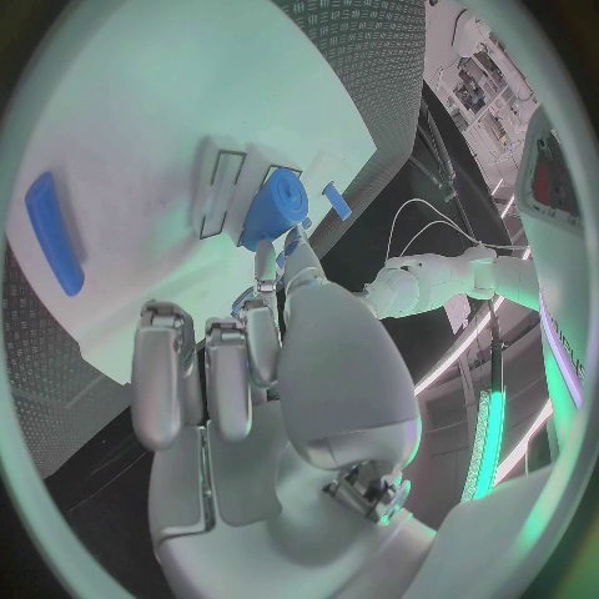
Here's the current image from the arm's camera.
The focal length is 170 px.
Q: For pixel 250,172 and pixel 353,130, which is farther from the camera?
A: My answer is pixel 353,130.
Q: For pixel 396,311 and pixel 381,174, which is farther from the camera?
A: My answer is pixel 381,174.
Q: For pixel 220,262 and pixel 149,296, which is farther from the camera?
A: My answer is pixel 220,262.
